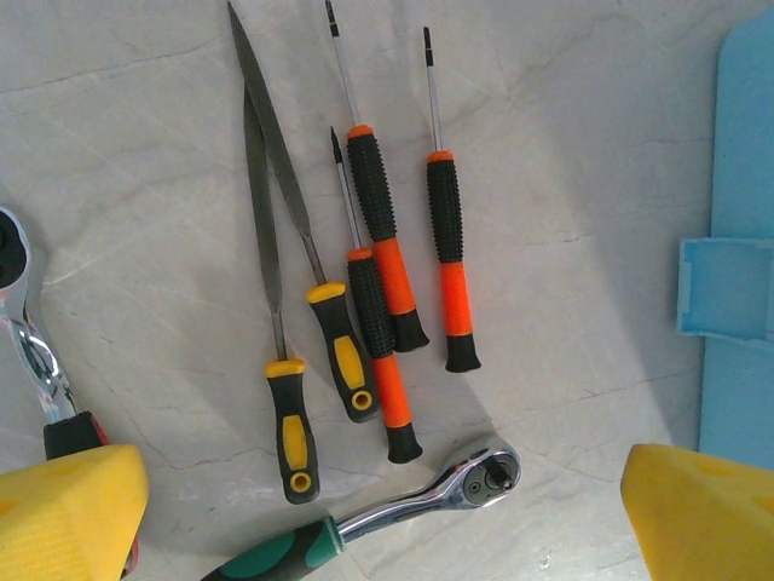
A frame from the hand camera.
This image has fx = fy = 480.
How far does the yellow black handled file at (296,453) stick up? I'd say 1.7 centimetres.
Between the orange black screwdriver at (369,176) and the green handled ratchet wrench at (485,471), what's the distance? It comes to 13.9 centimetres.
